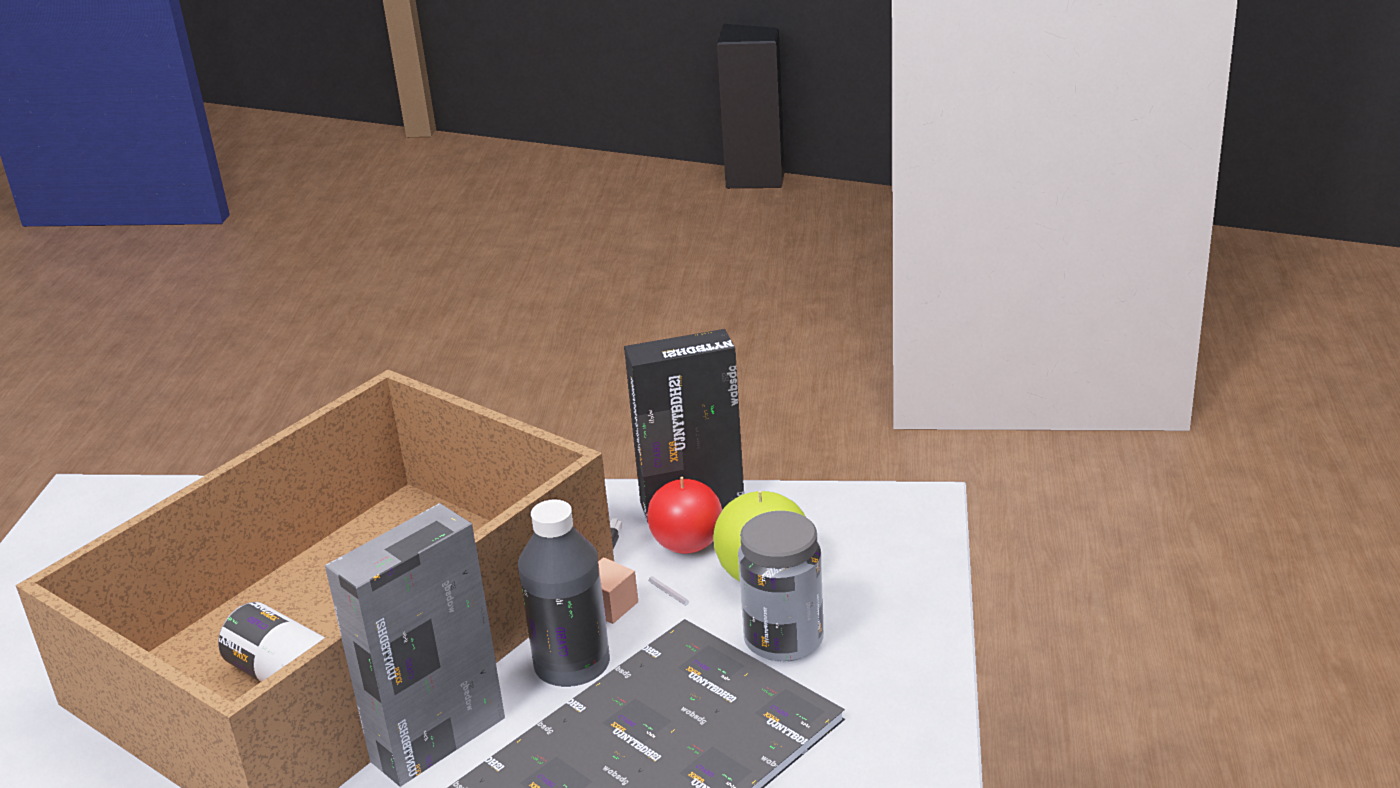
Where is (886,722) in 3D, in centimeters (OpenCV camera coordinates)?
(13.9, 24.5, 118.7)

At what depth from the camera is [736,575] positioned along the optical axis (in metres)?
1.31

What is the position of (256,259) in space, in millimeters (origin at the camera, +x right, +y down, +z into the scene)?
(-1060, -321, 3800)

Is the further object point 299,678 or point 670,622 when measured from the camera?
point 670,622

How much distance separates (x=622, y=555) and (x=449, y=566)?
11.34 inches

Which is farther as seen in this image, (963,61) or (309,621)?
(963,61)

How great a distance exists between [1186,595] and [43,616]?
1823mm

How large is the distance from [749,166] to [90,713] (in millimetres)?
2887

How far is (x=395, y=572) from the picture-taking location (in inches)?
42.80

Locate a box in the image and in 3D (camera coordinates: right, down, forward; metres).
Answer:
(686, 414), at (-0.012, 0.018, 1.377)

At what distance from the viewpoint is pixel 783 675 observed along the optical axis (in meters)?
1.22

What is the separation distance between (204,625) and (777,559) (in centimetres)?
49.9

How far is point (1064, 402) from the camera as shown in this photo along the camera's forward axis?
289.8 centimetres

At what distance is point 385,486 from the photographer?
4.848 ft

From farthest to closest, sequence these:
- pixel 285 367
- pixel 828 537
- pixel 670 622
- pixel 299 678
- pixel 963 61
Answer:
1. pixel 285 367
2. pixel 963 61
3. pixel 828 537
4. pixel 670 622
5. pixel 299 678

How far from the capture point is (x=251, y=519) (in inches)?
53.50

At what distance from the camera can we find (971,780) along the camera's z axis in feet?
3.71

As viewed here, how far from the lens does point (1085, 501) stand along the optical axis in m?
2.74
